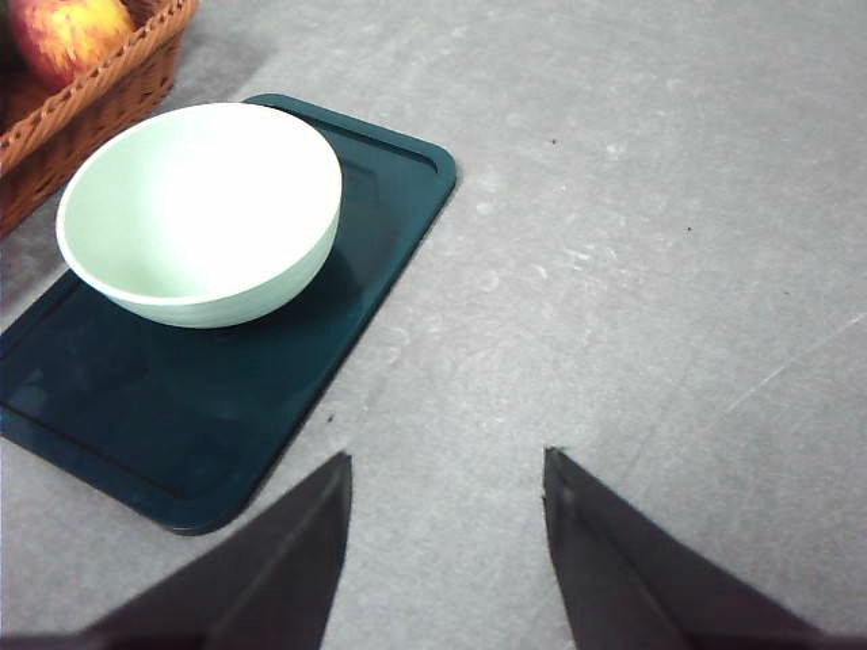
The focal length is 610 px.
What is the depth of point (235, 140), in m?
0.340
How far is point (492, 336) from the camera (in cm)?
32.8
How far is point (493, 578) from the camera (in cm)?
26.3
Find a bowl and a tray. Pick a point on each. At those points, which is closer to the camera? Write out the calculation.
Bowl: at (197, 220), depth ≈ 34.8 cm
Tray: at (172, 419), depth ≈ 29.7 cm
Comparison: 29.7 < 34.8
Closer: tray
